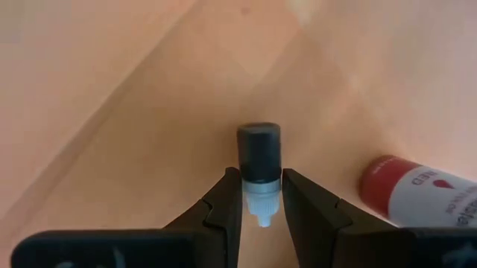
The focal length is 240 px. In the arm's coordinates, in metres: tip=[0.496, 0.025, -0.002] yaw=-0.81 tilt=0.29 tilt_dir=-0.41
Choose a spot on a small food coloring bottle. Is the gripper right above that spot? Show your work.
Small food coloring bottle: at (259, 167)
Where the gripper would land: (263, 177)
Error right in the image ≈ -0.005 m
Error up in the image ≈ 0.009 m
Image right, in the arm's axes = (cos(yaw), sin(yaw)) = (cos(-0.81), sin(-0.81)) = (0.689, -0.724)
Image up, in the arm's axes = (-sin(yaw), cos(yaw)) = (0.724, 0.689)
Move = error right × image right + error up × image up = -0.005 × (0.689, -0.724) + 0.009 × (0.724, 0.689) = (0.003, 0.010) m
Target = tip + move = (0.496, 0.025) + (0.003, 0.010) = (0.499, 0.035) m
Length of the move = √(0.003² + 0.010²) = 0.010 m
Lined up (within 0.02 m)? 0.010 < 0.02, so yes
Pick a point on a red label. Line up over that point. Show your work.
Red label: at (417, 195)
Where the gripper would land: (263, 177)
Error right in the image ≈ 0.063 m
Error up in the image ≈ -0.006 m
Image right, in the arm's axes = (cos(yaw), sin(yaw)) = (cos(-0.81), sin(-0.81)) = (0.689, -0.724)
Image up, in the arm's axes = (-sin(yaw), cos(yaw)) = (0.724, 0.689)
Move = error right × image right + error up × image up = 0.063 × (0.689, -0.724) + (-0.006) × (0.724, 0.689) = (0.039, -0.050) m
Target = tip + move = (0.496, 0.025) + (0.039, -0.050) = (0.535, -0.025) m
Length of the move = √(0.039² + (-0.050)²) = 0.063 m
Lined up already (within 0.02 m)? 0.063 ≥ 0.02, so no
